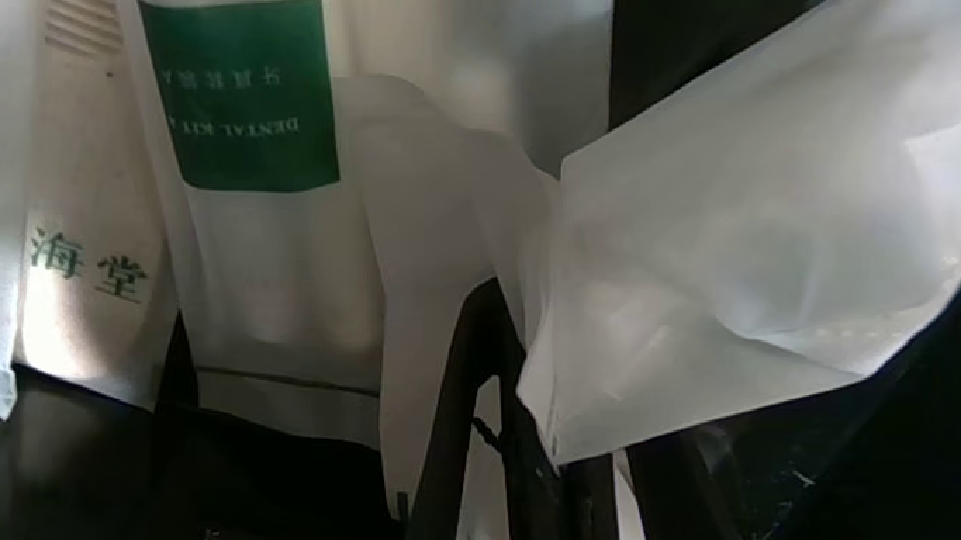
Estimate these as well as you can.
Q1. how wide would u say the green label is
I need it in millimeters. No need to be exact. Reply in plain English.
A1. Side to side, the width of the green label is about 25 millimetres.

